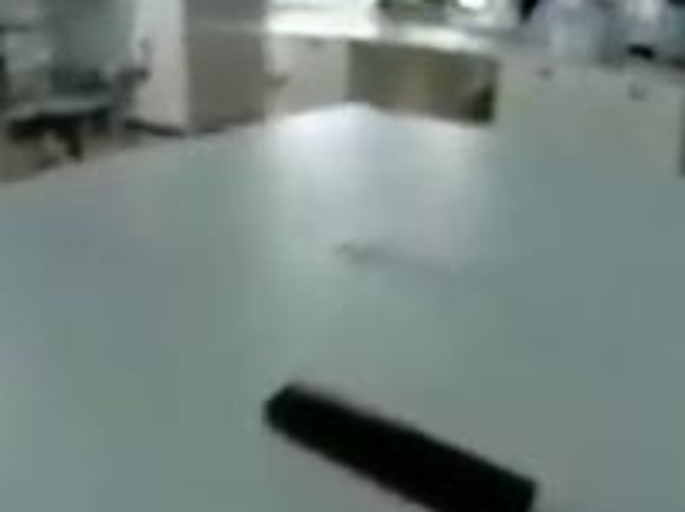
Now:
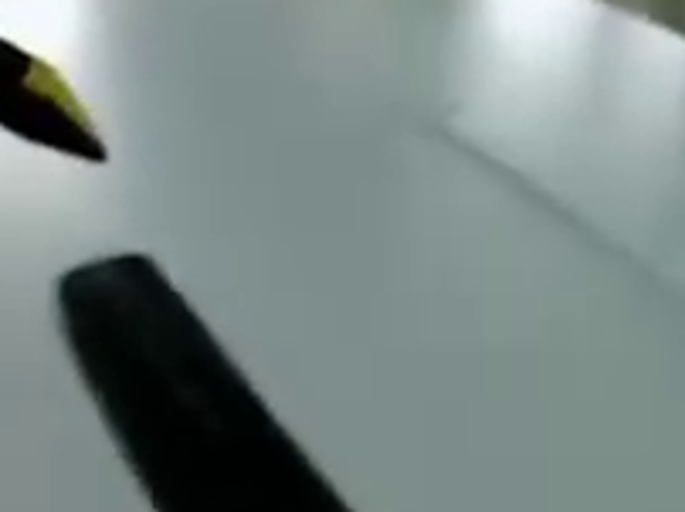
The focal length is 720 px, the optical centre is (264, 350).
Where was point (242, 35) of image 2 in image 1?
[202, 214]
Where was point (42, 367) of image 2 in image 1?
[283, 453]
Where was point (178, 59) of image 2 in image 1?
[175, 242]
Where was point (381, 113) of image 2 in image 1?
[345, 257]
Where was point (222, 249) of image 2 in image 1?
[325, 366]
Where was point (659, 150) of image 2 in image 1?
[525, 235]
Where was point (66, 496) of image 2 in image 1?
[355, 507]
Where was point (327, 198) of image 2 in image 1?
[359, 322]
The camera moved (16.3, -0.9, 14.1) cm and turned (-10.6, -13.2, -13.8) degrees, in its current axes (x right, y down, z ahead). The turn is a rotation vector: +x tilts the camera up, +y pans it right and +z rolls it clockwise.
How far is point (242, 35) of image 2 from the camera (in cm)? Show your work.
In image 1: (202, 214)
Lens distortion: too large to triangulate
Estimated depth ≈ 52.2 cm
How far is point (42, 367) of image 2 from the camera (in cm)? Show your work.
In image 1: (283, 453)
Lens distortion: too large to triangulate
Estimated depth ≈ 22.8 cm
